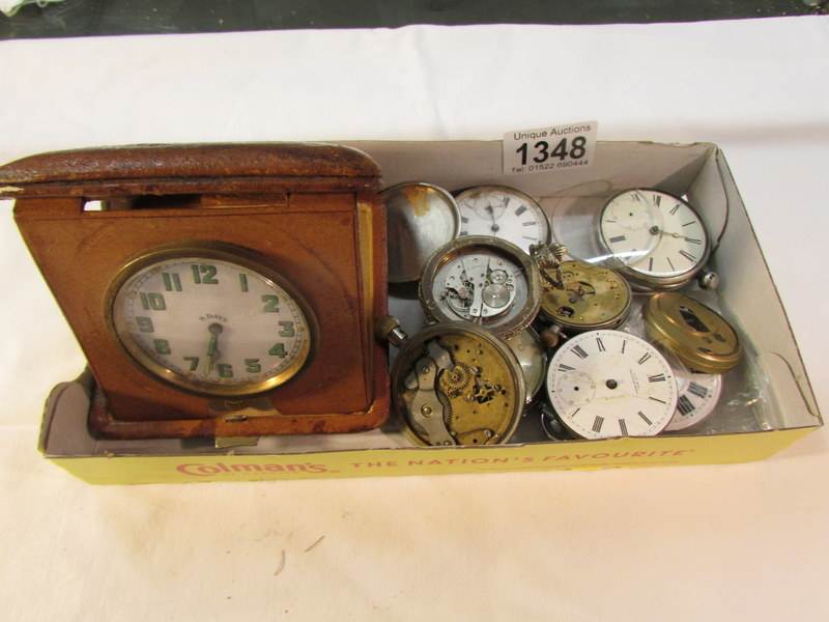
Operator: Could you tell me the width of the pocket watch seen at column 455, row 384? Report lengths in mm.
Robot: 53
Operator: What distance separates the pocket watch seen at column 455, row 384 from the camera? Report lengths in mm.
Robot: 328
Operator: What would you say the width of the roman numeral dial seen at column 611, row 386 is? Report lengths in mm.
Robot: 44
